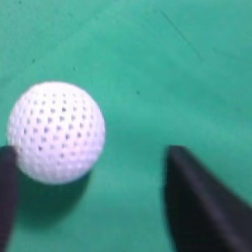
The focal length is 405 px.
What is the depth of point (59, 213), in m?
0.193
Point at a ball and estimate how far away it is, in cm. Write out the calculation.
Location: (56, 132)
Edges: (56, 81), (56, 183)
Span in pixels = 183 - 81 = 102 px
Actual span ~ 4.1 cm
Distance = focal length * actual span / span in pixels = 405 * 4.1 / 102 = 16.3 cm
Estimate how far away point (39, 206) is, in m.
0.193
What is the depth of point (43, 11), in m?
0.199
